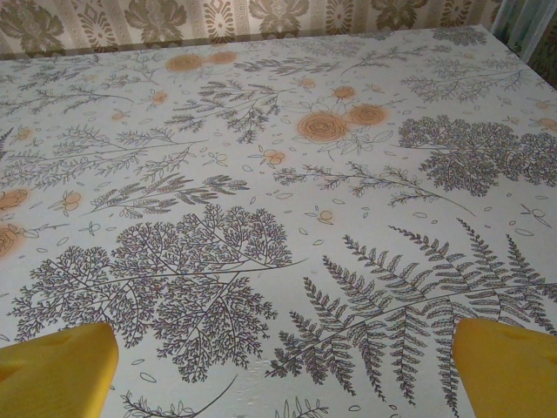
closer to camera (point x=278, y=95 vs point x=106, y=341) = Point x=106, y=341
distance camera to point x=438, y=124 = 0.27 metres
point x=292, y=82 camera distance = 0.33 metres
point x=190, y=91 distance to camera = 0.32 metres
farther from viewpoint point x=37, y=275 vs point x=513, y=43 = Point x=513, y=43
